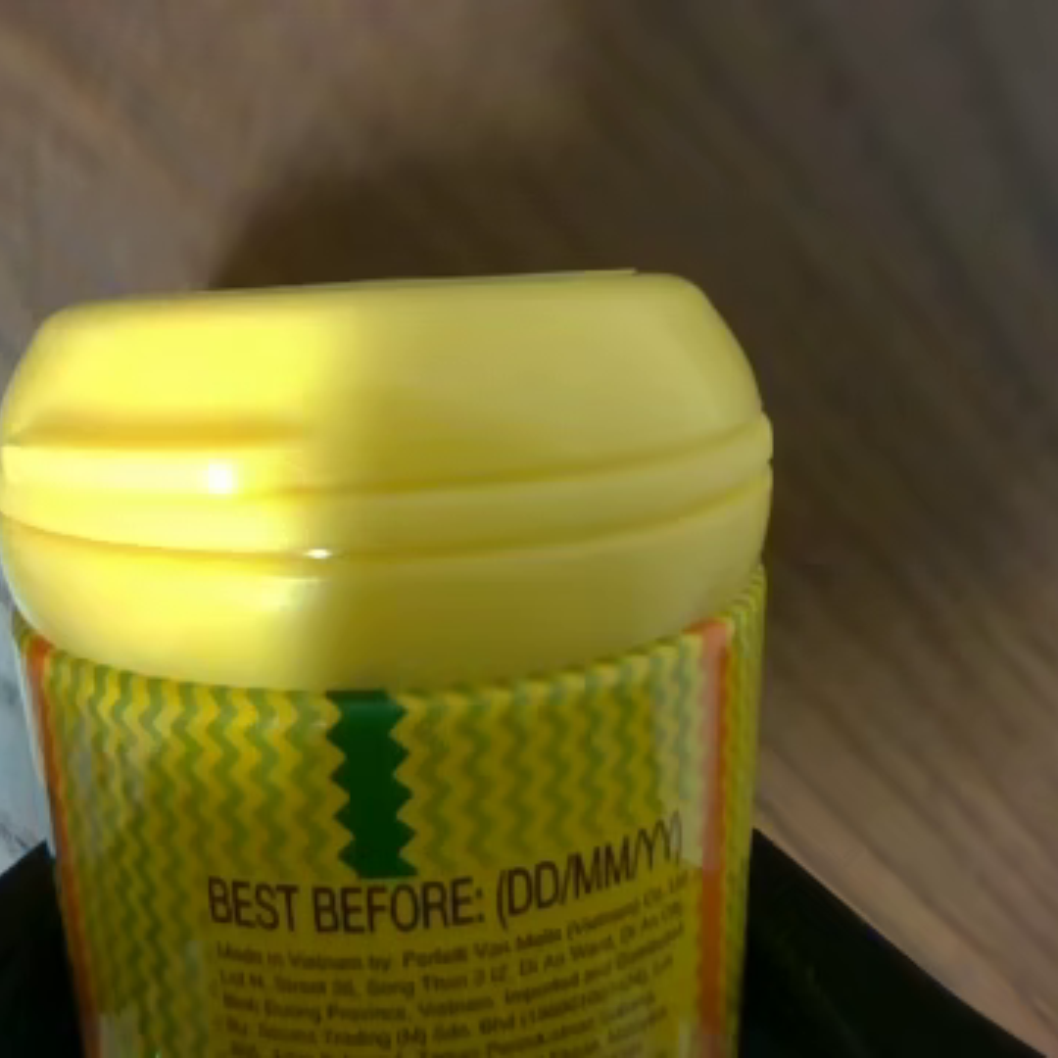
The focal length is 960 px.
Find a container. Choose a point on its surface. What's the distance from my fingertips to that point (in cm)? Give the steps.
Where the fingertips would meet: at (393, 868), depth: about 9.5 cm
Container: at (380, 501), depth: about 5.4 cm
Ahead = object depth - fingertip depth = 5.4 - 9.5 = -4.1 cm
Right of the fingertips: about 0.0 cm
Down from the fingertips: about -3.5 cm
Total distance = sqrt(ahead^2 + right^2 + down^2) = sqrt((-4.1)^2 + 0.0^2 + (-3.5)^2) = 5.4 cm
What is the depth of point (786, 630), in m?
0.126
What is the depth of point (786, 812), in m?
0.131
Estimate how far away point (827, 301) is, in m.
0.118
